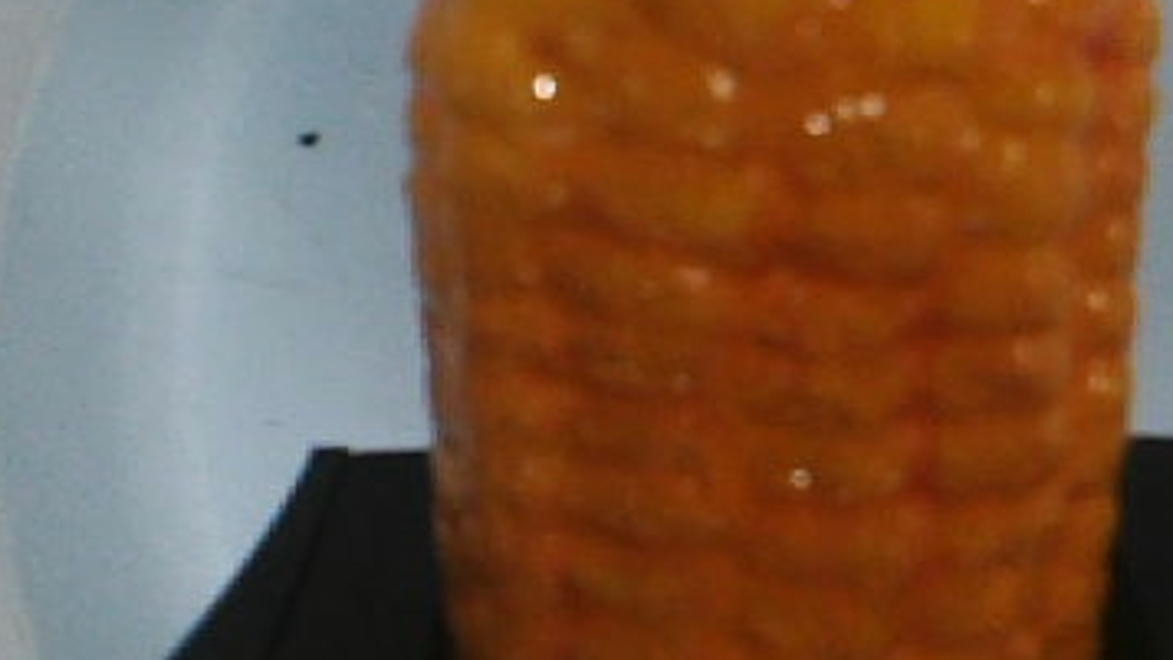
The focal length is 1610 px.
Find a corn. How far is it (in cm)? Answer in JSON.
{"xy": [786, 34], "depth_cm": 8.0}
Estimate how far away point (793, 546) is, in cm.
8.5
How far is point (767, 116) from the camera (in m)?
0.080
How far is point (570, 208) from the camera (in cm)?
8.2
